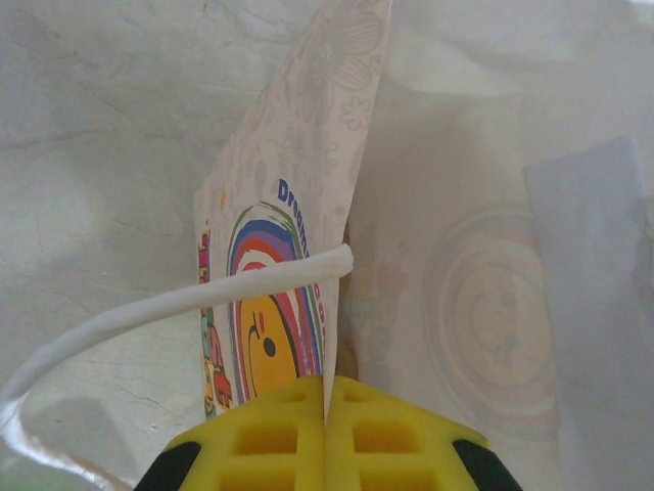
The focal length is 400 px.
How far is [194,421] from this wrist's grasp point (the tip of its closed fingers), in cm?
27.9

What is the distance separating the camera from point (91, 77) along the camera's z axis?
0.346 meters

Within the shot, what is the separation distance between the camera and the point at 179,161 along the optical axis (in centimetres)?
36.1

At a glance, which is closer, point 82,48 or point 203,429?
point 203,429

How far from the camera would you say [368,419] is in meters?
0.070

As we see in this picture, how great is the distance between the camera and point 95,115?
1.123ft

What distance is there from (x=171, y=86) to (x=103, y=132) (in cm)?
7.5

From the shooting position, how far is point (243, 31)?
407 millimetres

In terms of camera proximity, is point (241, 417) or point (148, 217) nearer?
point (241, 417)

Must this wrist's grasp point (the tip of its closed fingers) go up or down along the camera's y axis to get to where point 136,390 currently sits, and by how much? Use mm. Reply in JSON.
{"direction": "down", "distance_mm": 79}

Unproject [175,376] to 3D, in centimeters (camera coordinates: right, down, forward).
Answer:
(-12.0, 10.7, 32.8)

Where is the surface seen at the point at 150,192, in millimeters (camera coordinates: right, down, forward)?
(-148, -47, 347)

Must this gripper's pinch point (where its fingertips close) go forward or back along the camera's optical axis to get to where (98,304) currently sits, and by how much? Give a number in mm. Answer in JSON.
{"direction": "forward", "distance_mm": 225}

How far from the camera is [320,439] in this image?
2.53 inches

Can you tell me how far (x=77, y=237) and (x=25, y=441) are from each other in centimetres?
15.2

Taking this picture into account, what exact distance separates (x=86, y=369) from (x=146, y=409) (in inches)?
2.19

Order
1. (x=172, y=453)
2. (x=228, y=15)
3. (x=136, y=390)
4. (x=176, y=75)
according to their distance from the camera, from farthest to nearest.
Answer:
(x=228, y=15) → (x=176, y=75) → (x=136, y=390) → (x=172, y=453)

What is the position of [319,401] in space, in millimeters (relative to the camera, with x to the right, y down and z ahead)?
(0, 30, 77)

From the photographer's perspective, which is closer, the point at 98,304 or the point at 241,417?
the point at 241,417

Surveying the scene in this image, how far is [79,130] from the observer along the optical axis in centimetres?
33.5

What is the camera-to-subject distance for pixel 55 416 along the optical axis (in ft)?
0.968

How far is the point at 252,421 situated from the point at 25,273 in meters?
0.317

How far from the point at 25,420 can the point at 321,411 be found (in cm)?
31.9

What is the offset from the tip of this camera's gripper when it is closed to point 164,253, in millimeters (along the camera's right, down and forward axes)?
(-135, -30, 250)

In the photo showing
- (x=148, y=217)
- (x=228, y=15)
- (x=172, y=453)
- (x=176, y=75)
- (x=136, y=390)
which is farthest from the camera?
(x=228, y=15)

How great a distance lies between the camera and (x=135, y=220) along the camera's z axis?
1.112 feet
